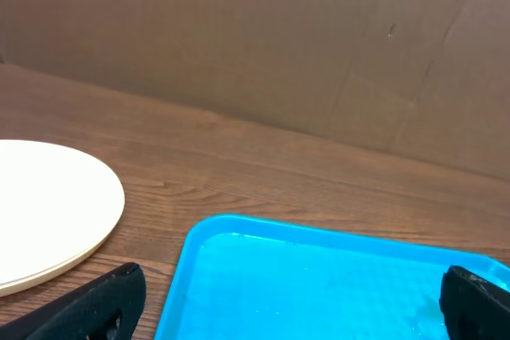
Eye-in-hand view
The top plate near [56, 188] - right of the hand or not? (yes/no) no
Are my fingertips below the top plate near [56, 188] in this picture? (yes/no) yes
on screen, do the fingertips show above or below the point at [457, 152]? below
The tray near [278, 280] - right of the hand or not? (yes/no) no
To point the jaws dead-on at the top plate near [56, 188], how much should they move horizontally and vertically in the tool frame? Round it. left by 24 cm, then down by 8 cm
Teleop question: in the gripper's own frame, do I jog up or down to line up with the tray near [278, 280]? down
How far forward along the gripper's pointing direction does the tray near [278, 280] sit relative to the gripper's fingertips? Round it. 15 cm
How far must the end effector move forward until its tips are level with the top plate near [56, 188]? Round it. 20 cm
